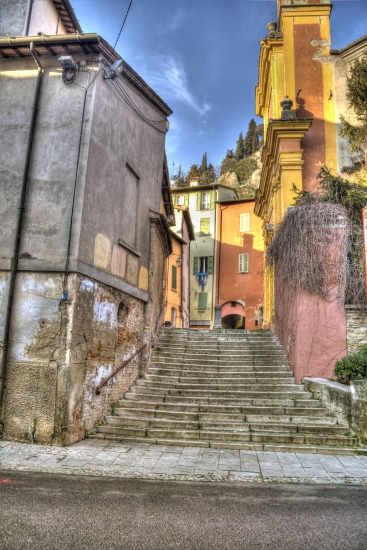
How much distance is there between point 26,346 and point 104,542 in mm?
4346

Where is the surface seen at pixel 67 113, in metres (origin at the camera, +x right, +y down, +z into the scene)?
(-2.27, -3.17, 7.70)

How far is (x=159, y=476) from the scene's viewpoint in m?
5.26

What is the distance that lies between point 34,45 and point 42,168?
247cm

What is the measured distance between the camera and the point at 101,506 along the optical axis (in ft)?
13.1

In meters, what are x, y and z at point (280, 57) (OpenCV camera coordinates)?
(3.97, -8.93, 16.12)

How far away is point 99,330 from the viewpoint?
7.71 meters

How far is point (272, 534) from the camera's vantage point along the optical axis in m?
3.44

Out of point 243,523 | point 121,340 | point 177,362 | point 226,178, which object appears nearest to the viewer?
point 243,523

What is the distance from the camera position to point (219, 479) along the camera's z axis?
5188 millimetres

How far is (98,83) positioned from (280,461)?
7.73m

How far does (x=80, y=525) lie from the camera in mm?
3514

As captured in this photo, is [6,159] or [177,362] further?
[177,362]

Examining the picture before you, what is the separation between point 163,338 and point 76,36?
7.90 metres

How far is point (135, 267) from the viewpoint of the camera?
9758 millimetres

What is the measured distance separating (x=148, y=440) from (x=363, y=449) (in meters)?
3.72

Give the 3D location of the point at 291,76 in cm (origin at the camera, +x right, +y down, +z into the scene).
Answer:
(424, -783, 1549)

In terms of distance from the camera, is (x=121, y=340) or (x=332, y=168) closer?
(x=121, y=340)

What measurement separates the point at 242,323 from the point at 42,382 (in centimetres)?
2550

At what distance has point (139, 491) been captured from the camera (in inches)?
180

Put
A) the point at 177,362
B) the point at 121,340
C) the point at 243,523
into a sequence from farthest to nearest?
the point at 177,362 > the point at 121,340 > the point at 243,523

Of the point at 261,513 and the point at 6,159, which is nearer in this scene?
the point at 261,513

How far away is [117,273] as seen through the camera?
8656 mm
